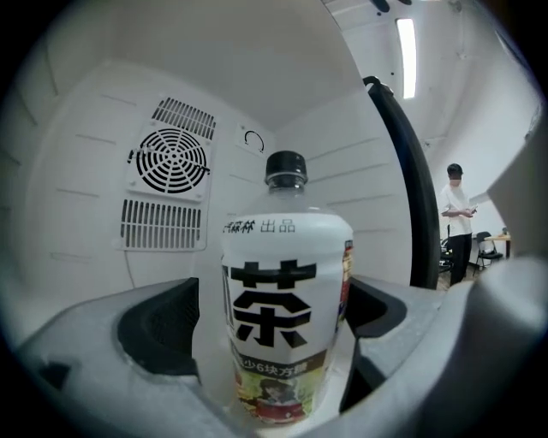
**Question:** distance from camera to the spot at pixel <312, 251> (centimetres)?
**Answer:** 7.3

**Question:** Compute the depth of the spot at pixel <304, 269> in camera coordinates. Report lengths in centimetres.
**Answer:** 7.1

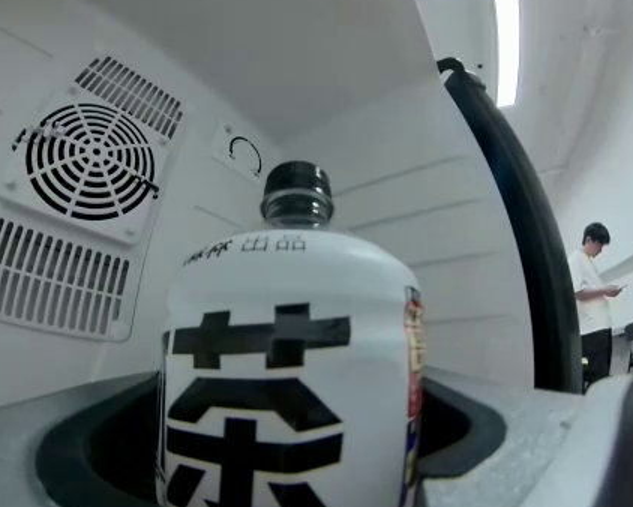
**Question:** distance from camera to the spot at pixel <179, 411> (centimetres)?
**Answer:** 7.0

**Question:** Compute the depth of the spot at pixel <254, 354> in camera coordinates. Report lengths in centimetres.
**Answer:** 7.4

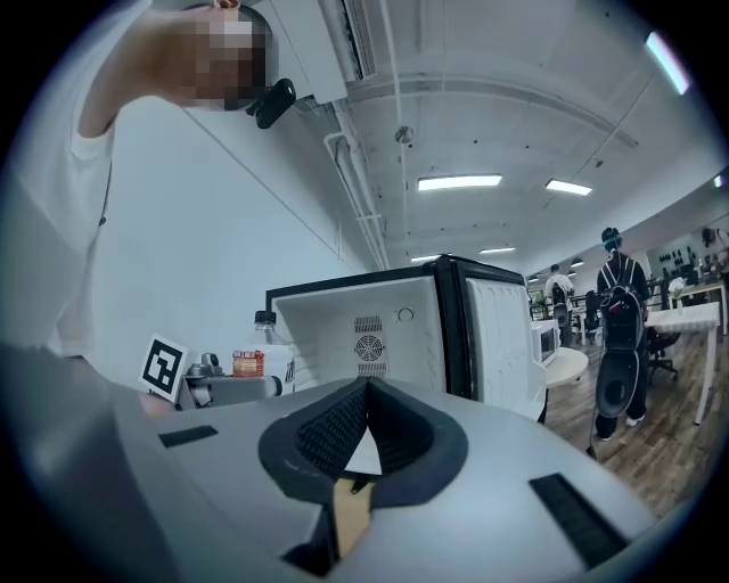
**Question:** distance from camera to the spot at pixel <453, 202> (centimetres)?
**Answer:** 339.6

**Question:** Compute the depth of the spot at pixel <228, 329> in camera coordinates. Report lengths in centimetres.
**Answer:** 71.1

